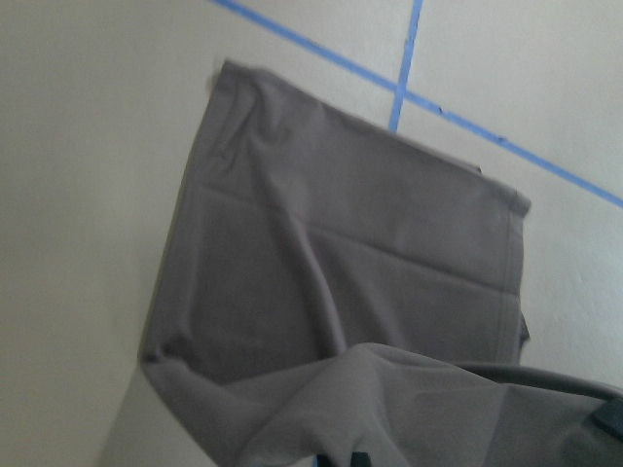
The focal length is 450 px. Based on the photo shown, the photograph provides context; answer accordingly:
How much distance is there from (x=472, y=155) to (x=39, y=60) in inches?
15.45

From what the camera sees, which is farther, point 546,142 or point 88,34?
point 546,142

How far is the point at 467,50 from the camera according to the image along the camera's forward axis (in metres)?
0.489

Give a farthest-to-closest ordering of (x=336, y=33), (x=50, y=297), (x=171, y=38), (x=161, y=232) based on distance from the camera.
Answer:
1. (x=336, y=33)
2. (x=171, y=38)
3. (x=161, y=232)
4. (x=50, y=297)

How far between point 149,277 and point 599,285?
48.1 centimetres

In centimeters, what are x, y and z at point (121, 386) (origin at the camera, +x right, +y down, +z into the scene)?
(-13.3, 10.5, 31.5)

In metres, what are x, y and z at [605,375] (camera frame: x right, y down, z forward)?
(0.323, 0.153, 0.495)

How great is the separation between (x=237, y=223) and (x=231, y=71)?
0.421 ft

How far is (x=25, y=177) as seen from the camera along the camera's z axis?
0.312 m

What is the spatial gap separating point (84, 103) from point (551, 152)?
0.477 meters

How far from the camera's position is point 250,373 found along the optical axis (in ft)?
1.146

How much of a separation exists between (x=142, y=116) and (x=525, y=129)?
0.400 metres

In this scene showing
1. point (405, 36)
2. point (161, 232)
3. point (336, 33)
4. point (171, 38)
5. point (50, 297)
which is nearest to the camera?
point (50, 297)

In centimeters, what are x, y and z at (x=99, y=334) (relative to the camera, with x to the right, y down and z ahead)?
(-14.8, 6.8, 31.5)

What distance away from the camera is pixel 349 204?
0.404 meters

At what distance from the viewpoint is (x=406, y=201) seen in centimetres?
42.6

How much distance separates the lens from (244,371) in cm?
34.7

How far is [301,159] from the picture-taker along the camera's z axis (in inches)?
15.45

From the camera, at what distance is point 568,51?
555mm

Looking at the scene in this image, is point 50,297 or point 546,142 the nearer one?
point 50,297

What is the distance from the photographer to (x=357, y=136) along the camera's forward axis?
0.416m

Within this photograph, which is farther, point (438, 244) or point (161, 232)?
point (438, 244)

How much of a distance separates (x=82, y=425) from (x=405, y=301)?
10.67 inches
